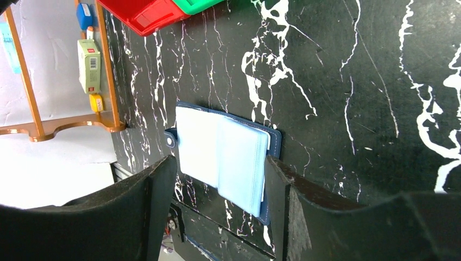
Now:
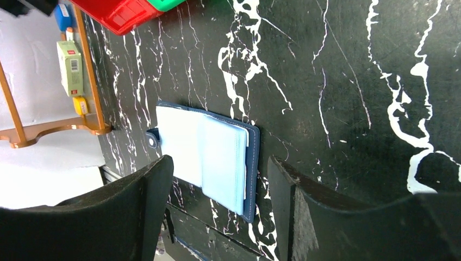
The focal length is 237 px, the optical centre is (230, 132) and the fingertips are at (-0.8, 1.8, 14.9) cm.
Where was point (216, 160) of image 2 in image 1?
[235, 162]
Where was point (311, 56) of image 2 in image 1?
[339, 64]
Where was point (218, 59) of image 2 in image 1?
[242, 63]
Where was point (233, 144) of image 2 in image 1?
[253, 147]
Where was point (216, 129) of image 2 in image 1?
[236, 131]
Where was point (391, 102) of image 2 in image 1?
[421, 112]
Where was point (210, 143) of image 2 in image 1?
[229, 145]
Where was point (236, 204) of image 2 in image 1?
[252, 206]
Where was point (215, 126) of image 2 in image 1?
[235, 129]
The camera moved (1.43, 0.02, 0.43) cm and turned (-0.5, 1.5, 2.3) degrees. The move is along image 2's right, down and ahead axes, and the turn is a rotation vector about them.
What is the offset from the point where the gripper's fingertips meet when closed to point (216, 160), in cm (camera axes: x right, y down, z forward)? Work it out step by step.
In image 1: (235, 162)
Lens distortion: small
With the camera's turn undone = (235, 162) rotated by (0.5, -1.5, -2.3) degrees = (230, 160)
Disparity in x = 230 − 216 = 14 px
Pixels from centre = 230 − 230 = 0 px
Depth = (focal length × move right − pixels from centre × move ahead) ÷ disparity = (237 × 1.43 − 0 × 0.43) ÷ 14 = (338.91 − 0) ÷ 14 = 338.91 ÷ 14 = 24.2 cm
Right of the camera = (x − centre x) × depth ÷ focal length = (216 − 230) × 24.2 ÷ 237 = -1.4 cm
Down from the camera = (y − centre y) × depth ÷ focal length = (160 − 132) × 24.2 ÷ 237 = 2.9 cm
Offset = (right, down, depth) − fingertips = (-1.4, 2.9, 24.2) − (-0.8, 1.8, 14.9) = (-0.6, 1.1, 9.3) cm
Between the fingers? no
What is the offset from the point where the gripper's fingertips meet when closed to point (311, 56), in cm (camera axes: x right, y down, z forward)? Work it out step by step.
In image 1: (339, 64)
Lens distortion: small
With the camera's turn undone = (339, 64) rotated by (0.5, -1.5, -2.3) degrees = (329, 58)
Disparity in x = 329 − 311 = 18 px
Pixels from centre = 329 − 230 = 99 px
Depth = (focal length × move right − pixels from centre × move ahead) ÷ disparity = (237 × 1.43 − 99 × 0.43) ÷ 18 = (338.91 − 42.57) ÷ 18 = 296.34 ÷ 18 = 16.5 cm
Right of the camera = (x − centre x) × depth ÷ focal length = (311 − 230) × 16.5 ÷ 237 = 5.6 cm
Down from the camera = (y − centre y) × depth ÷ focal length = (56 − 132) × 16.5 ÷ 237 = -5.3 cm
Offset = (right, down, depth) − fingertips = (5.6, -5.3, 16.5) − (-0.8, 1.8, 14.9) = (6.4, -7.1, 1.6) cm
Between the fingers? no
